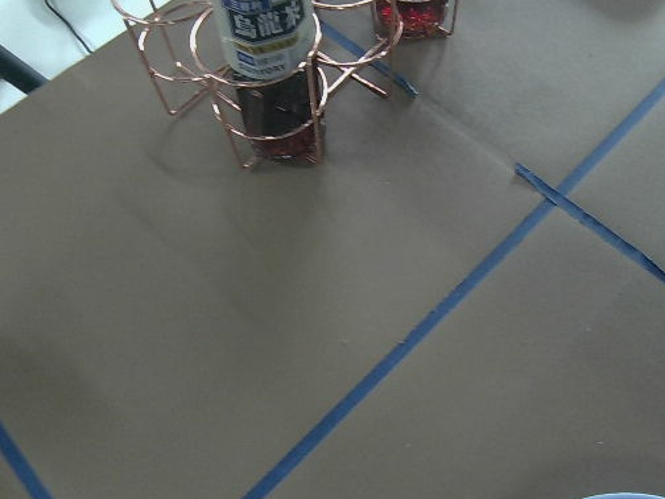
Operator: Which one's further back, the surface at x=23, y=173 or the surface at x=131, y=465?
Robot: the surface at x=23, y=173
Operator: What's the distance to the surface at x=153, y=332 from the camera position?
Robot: roughly 0.440 m
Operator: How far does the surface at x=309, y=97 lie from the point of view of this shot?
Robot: roughly 0.450 m
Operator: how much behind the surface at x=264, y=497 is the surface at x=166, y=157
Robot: roughly 0.120 m
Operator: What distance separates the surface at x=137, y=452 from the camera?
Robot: roughly 0.405 m
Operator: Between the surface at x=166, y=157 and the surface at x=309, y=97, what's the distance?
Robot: roughly 0.136 m
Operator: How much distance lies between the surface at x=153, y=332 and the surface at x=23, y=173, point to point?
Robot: roughly 0.186 m
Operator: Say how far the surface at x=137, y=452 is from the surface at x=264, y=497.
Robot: roughly 0.089 m
